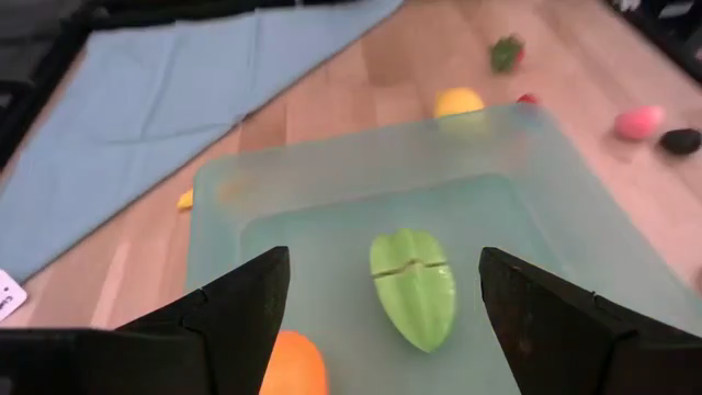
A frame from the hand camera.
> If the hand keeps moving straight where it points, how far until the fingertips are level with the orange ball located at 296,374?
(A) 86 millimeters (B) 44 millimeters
(B) 44 millimeters
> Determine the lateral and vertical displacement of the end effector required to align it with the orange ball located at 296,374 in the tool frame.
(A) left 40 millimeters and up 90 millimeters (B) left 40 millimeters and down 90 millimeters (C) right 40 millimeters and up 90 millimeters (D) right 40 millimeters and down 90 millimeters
(B) left 40 millimeters and down 90 millimeters
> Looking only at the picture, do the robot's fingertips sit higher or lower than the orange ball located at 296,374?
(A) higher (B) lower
(A) higher
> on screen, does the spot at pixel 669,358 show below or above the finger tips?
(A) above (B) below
(B) below
